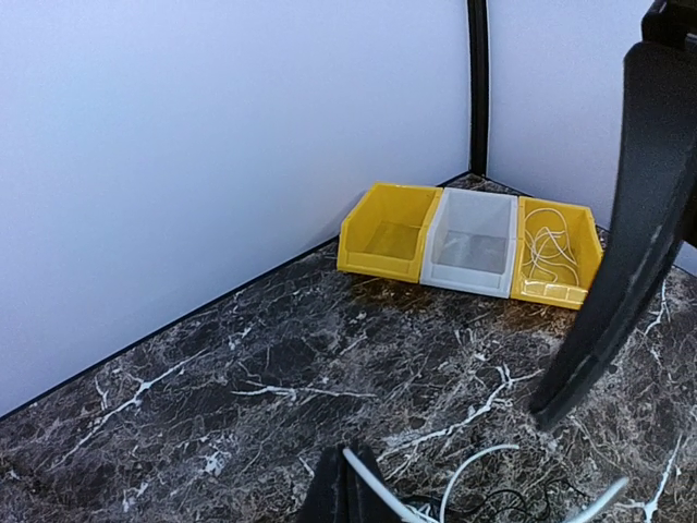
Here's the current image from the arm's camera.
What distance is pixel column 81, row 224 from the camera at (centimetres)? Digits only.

40.8

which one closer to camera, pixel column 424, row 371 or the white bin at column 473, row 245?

pixel column 424, row 371

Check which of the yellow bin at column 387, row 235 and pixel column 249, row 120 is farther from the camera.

yellow bin at column 387, row 235

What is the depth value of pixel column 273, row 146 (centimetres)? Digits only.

53.3

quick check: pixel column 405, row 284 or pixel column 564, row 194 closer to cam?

pixel column 405, row 284

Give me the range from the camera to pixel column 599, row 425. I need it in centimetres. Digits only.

30.4

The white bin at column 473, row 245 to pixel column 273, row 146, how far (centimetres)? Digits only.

34.6

